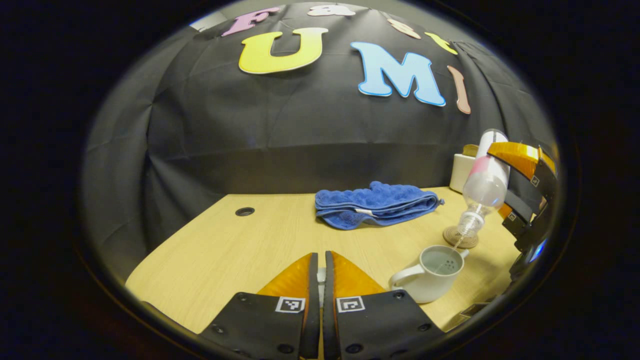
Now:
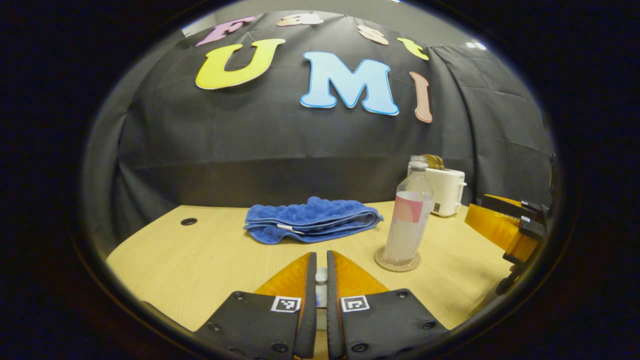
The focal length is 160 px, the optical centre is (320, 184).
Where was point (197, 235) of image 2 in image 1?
[260, 225]
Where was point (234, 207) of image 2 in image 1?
[291, 194]
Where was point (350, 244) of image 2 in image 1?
[419, 226]
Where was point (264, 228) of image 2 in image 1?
[340, 213]
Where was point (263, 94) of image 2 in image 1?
[317, 80]
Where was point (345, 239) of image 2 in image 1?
[414, 222]
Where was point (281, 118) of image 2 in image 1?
[341, 104]
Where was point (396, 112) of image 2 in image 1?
[443, 103]
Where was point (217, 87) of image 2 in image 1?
[268, 72]
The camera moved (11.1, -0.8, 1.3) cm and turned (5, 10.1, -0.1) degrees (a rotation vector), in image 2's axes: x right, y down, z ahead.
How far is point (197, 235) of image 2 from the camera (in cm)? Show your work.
Match in image 1: (260, 225)
Lens distortion: too large to triangulate
Depth by eye ≈ 29.8 cm
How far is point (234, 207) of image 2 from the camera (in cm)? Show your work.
Match in image 1: (291, 194)
Lens distortion: too large to triangulate
Depth by eye ≈ 50.9 cm
